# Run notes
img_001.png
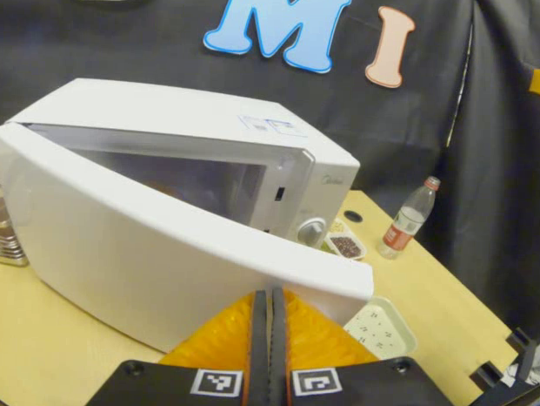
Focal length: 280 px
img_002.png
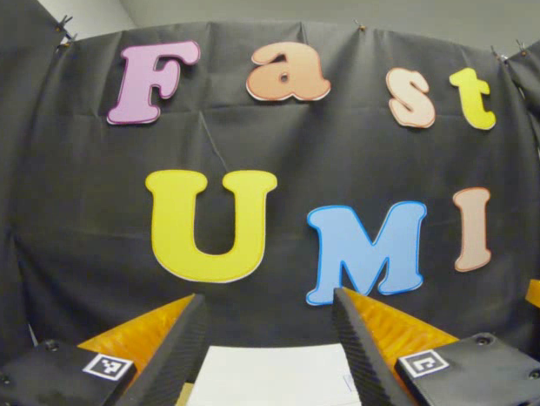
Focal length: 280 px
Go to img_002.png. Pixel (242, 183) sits 72.4 cm from the camera.
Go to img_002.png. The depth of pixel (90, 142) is 70.5 cm.
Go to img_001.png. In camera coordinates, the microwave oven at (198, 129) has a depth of 29.4 cm.
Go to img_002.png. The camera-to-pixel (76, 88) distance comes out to 72.3 cm.
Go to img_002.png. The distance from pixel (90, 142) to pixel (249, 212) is 54.3 cm.
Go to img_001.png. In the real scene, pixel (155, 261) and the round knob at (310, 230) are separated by 28.0 cm, point to point.
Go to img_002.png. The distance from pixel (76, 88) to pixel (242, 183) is 71.9 cm.
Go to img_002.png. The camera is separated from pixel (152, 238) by 67.3 cm.
